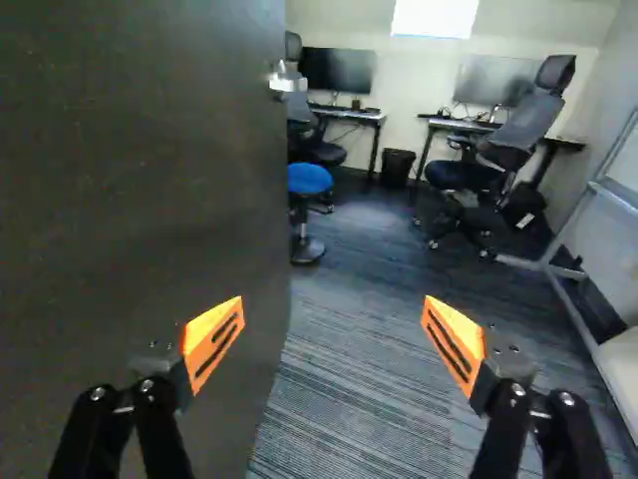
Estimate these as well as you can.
Which sits further from the lens, the spot at pixel [90, 448] or the spot at pixel [319, 133]? Tell me briefly.
Answer:
The spot at pixel [319, 133] is the more distant one.
I want to know how far the spot at pixel [424, 130] is from the camera. Tell me briefly.
Answer:
2.58 meters, roughly.
How far away from the viewer does the spot at pixel [376, 314] sit? Tell me briefly.
Answer:
The spot at pixel [376, 314] sits about 1.26 meters away.
Need to know the nearer one: the spot at pixel [460, 287] or the monitor seen at [340, 70]. Tell me briefly.
Answer:
Pretty sure it's the spot at pixel [460, 287].
How far is the spot at pixel [305, 273] from me, looking through this camera? Tell me briefly.
Answer:
Somewhere near 1.48 meters.
From this vantage point, how far off is the spot at pixel [361, 197]? Tell me briefly.
Answer:
Close to 2.52 meters.
The spot at pixel [424, 130] and the monitor seen at [340, 70]: distance? Tell me briefly.
Answer:
Somewhere around 1.07 meters.
